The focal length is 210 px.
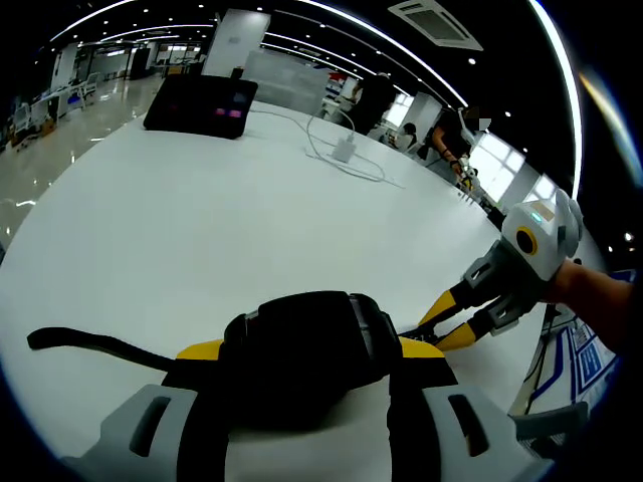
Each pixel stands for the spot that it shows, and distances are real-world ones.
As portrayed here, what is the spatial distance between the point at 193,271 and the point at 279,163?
0.260 meters

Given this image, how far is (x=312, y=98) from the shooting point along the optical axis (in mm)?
911

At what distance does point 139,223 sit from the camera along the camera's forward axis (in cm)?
15.6

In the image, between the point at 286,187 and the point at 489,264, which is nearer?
the point at 489,264

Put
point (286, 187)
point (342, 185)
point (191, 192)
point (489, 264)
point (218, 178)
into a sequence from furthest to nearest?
point (342, 185) > point (286, 187) > point (218, 178) > point (191, 192) > point (489, 264)

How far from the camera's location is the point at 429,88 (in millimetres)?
3695

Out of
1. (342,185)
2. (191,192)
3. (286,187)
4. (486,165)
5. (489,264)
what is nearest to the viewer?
(489,264)

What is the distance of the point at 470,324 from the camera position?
6.14 inches

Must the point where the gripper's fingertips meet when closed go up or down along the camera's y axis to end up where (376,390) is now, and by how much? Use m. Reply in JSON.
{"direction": "down", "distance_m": 0.058}

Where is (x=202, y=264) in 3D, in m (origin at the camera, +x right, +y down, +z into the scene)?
(-0.095, 0.017, 0.160)

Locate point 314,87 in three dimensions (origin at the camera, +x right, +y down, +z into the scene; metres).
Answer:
(-0.004, -0.798, 0.875)

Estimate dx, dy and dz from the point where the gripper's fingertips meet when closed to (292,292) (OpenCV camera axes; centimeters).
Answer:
(-2.3, -1.7, 6.3)

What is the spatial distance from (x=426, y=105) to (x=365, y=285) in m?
6.128

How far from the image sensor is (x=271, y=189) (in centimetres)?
28.0

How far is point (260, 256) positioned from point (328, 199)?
6.51 inches

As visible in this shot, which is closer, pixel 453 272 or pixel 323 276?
pixel 323 276

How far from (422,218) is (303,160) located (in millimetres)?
289

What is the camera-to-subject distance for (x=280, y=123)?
0.575 metres

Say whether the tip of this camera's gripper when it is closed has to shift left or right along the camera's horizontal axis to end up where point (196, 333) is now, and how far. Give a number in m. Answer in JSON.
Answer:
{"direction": "left", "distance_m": 0.085}

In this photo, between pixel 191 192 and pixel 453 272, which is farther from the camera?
pixel 453 272

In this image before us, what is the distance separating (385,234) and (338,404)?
24.8 cm

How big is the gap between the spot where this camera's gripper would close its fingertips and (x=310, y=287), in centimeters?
7.7

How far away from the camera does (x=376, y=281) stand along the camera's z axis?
22.8cm

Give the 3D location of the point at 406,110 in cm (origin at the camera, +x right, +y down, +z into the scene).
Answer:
(264.8, -389.4, 492.5)

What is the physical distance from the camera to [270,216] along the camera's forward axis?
23.9 cm

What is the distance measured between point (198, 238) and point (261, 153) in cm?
24.3

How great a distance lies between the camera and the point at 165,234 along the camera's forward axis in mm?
163
